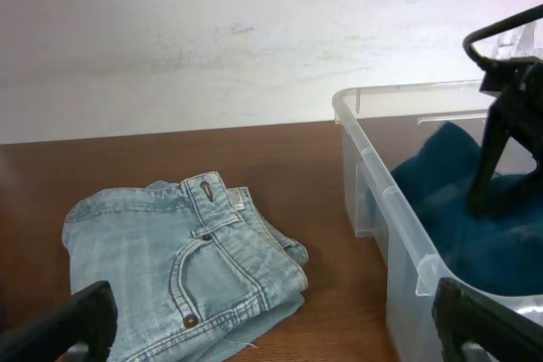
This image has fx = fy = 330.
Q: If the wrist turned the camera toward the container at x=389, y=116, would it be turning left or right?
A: right
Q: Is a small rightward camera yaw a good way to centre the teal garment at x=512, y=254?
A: yes
